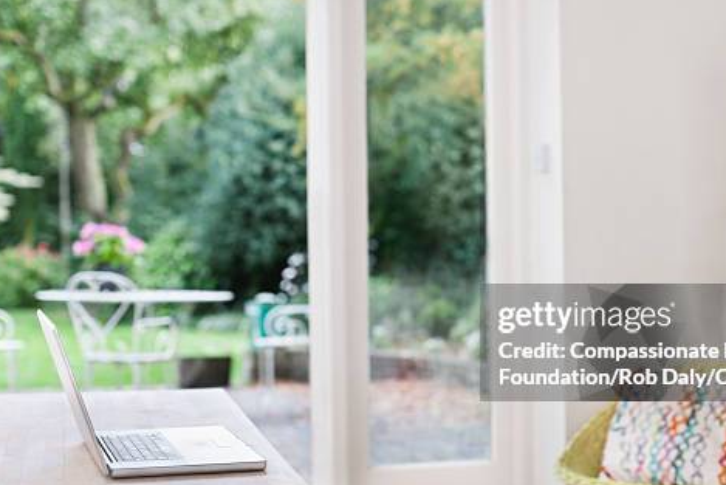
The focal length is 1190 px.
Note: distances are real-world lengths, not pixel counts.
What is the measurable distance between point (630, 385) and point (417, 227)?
1.00m

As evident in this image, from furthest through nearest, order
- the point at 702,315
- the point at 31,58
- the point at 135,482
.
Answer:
the point at 31,58, the point at 702,315, the point at 135,482

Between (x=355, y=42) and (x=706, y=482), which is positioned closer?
(x=706, y=482)

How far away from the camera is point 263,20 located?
738cm

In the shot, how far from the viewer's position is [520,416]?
431 centimetres

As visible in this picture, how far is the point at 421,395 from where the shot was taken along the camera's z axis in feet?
14.5

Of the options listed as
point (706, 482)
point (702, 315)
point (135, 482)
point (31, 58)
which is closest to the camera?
point (135, 482)

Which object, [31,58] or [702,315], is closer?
[702,315]

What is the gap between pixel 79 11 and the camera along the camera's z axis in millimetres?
7257

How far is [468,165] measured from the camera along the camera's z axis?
4.41 meters

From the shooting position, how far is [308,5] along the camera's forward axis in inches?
165

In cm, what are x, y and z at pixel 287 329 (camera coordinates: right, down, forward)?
(-43, 49, 678)

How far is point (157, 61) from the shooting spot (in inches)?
295

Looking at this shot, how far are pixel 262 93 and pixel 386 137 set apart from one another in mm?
3234

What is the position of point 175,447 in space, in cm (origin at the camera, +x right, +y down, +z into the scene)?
(-34, 37, 218)

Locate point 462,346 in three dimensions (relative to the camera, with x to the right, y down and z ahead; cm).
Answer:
(37, 39, 447)

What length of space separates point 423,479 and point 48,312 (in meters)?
4.08

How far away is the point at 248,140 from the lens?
752 cm

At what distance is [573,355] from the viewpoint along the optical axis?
4.00 meters

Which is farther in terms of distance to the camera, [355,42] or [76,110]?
[76,110]

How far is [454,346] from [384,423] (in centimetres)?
40

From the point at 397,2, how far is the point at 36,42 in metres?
3.68

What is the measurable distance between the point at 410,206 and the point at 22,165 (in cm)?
396
